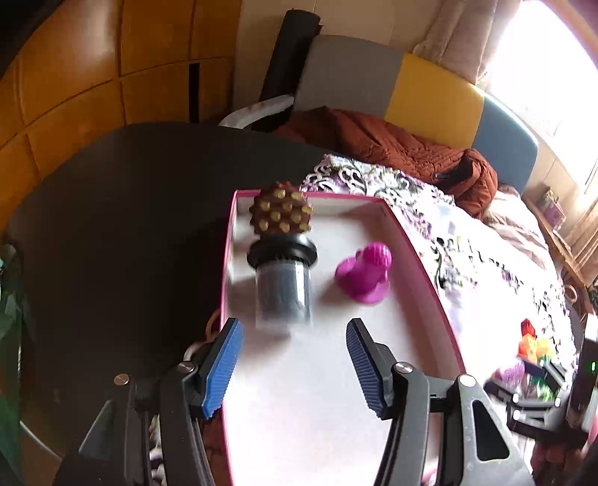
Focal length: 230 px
Q1. Of the brown spiky ball at [281, 211] and the rust jacket at [411, 157], which one is farther from the camera? Answer in a sentence.
A1. Ranking the rust jacket at [411, 157] and the brown spiky ball at [281, 211] by depth, the farther comes out as the rust jacket.

Q2. Pick the nearer of the pink tray at [408, 271] and point [402, 442]. Answer in a sentence.
A2. Looking at the pink tray at [408, 271] and point [402, 442], what sits nearer the lens is point [402, 442].

Q3. Would point [298, 216] be farther from the viewpoint than point [354, 400]?
A3. Yes

Q4. What's the camera's distance to point [237, 346]? Answer in a sentence.
A4. The photo places point [237, 346] at a depth of 10.7 cm.

Q5. Is it more than 10 cm from the camera to point [245, 360]?
A5. Yes

